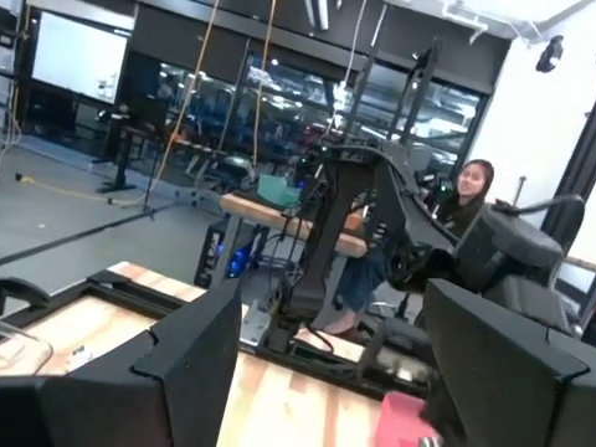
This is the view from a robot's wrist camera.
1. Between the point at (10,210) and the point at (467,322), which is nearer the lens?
the point at (467,322)
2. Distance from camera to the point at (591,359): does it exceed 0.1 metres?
no
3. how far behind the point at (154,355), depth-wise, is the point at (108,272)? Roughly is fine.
0.74 metres
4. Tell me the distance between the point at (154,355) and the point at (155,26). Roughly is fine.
5.17 metres
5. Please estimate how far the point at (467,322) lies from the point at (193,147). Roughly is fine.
4.42 metres
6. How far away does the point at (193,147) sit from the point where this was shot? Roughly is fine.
4.27 metres
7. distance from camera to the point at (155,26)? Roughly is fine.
4.46 metres
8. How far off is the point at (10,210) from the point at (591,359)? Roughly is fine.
3.79 metres
